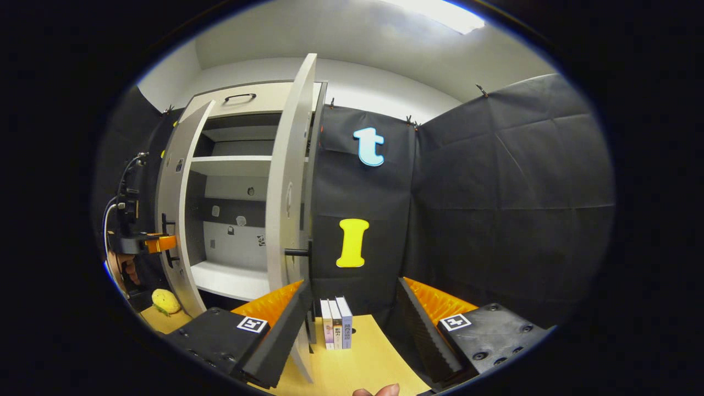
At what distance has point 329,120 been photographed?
98.2 centimetres

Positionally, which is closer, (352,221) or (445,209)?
(445,209)

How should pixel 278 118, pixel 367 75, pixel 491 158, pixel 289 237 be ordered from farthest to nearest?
pixel 367 75 > pixel 491 158 > pixel 278 118 > pixel 289 237

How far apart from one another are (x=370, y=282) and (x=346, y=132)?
1.09 meters

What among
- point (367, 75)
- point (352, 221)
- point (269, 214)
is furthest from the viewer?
point (367, 75)

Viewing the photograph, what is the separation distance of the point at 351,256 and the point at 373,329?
1.675 ft

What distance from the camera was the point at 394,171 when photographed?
3.585 ft

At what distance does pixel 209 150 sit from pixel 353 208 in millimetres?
846

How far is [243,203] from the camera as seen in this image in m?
0.65

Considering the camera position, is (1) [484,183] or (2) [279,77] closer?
(1) [484,183]

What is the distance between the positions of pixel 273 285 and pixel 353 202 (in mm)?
863

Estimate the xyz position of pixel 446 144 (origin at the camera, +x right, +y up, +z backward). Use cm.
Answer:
(52.8, 37.0, -84.3)

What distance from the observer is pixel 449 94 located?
5.547 feet

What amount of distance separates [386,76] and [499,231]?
1.83 meters

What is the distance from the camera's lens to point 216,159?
0.38 metres

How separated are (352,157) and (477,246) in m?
0.85

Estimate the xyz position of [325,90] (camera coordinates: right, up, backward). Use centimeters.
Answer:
(-8.8, 40.5, -45.2)

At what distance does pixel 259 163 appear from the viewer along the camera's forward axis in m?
0.45

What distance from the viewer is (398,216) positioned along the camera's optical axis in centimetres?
109.3

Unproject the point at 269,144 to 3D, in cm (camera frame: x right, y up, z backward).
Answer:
(-36.7, 28.5, -67.3)

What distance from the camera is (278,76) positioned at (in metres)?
1.14

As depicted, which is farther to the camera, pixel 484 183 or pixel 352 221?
pixel 352 221

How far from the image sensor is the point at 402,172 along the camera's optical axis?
1.11 m
